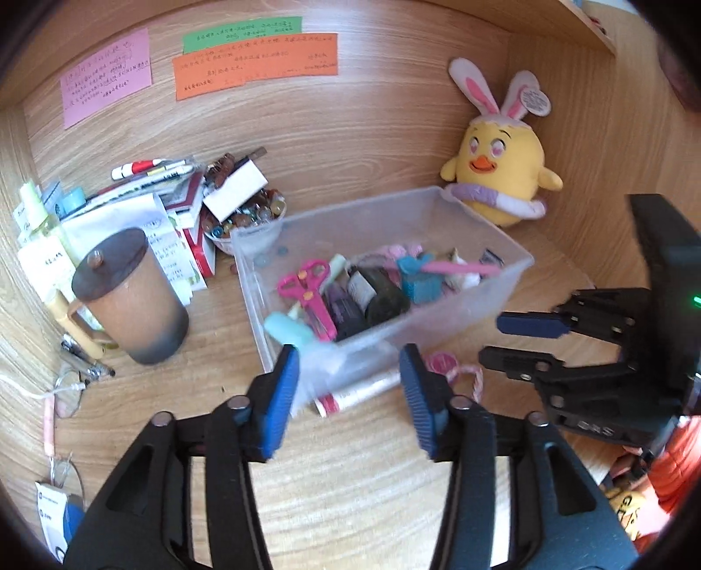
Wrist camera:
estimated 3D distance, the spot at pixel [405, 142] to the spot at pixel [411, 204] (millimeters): 140
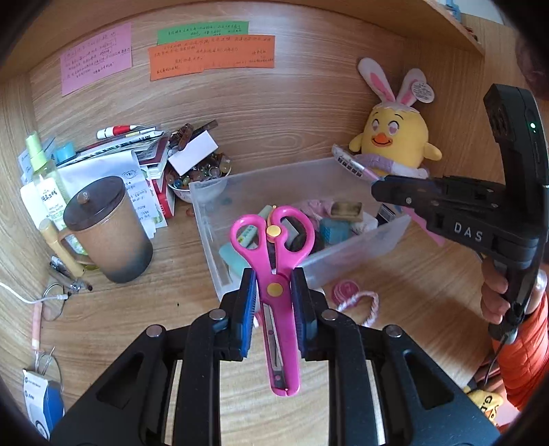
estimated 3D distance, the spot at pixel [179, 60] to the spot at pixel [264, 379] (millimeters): 432
